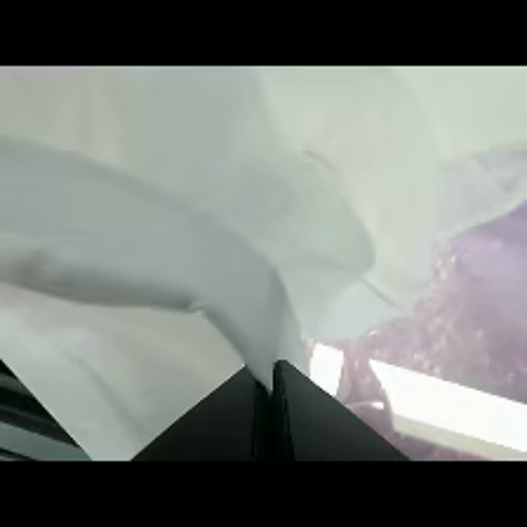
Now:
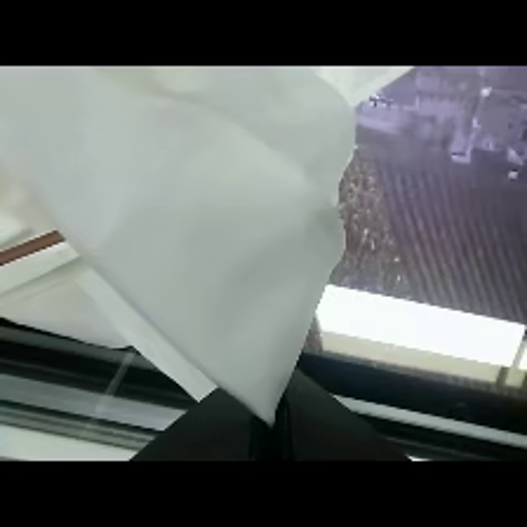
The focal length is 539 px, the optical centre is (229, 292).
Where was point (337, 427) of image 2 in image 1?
on the gripper
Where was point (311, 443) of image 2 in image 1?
on the gripper
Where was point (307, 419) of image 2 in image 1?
on the gripper
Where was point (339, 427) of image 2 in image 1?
on the gripper
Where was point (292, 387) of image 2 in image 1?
on the gripper
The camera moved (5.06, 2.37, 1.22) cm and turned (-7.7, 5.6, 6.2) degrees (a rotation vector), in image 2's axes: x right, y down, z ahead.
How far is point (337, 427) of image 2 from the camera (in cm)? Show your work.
Same point in image 1: it moves with the camera, so can't triangulate
Estimated depth: about 11.9 cm
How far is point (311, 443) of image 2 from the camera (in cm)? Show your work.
Same point in image 1: it moves with the camera, so can't triangulate
Estimated depth: about 11.9 cm
